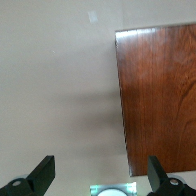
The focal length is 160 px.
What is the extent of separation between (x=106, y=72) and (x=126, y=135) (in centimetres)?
24.5

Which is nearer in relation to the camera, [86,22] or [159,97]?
[159,97]

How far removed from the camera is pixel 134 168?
383mm

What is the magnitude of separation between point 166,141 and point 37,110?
0.45 metres

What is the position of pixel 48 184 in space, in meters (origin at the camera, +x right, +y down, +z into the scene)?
(-0.043, 0.076, 0.141)

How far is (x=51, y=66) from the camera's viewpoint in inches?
21.29

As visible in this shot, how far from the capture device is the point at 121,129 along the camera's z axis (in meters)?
0.58

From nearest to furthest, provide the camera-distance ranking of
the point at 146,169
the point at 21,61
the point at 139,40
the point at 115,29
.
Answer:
1. the point at 139,40
2. the point at 146,169
3. the point at 115,29
4. the point at 21,61

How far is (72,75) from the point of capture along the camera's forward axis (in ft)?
1.78

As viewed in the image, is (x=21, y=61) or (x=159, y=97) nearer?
(x=159, y=97)

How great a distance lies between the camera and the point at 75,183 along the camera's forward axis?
0.66m

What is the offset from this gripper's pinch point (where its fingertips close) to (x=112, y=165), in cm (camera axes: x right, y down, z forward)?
(5.6, 20.7, 46.2)

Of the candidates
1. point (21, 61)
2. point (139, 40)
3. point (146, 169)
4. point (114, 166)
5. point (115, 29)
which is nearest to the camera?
point (139, 40)

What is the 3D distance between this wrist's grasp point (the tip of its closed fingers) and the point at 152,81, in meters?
0.22

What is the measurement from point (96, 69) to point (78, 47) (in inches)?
3.52

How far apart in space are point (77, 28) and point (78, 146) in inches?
16.52

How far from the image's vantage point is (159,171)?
11.5cm

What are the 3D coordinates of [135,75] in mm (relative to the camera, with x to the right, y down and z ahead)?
(78, -47, 323)

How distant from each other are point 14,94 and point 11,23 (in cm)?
22.9

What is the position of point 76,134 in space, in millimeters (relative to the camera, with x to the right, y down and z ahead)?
(-79, 135, 600)

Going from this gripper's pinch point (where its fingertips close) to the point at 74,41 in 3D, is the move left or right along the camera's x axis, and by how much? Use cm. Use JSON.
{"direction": "left", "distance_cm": 7.7}

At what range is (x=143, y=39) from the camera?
305mm

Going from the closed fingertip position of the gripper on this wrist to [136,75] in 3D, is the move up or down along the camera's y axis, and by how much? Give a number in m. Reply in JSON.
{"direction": "up", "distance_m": 0.110}

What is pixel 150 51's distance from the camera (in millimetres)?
309

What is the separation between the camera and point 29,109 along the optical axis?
58.8 centimetres

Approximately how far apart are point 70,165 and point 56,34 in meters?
0.49

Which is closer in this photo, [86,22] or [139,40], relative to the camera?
[139,40]
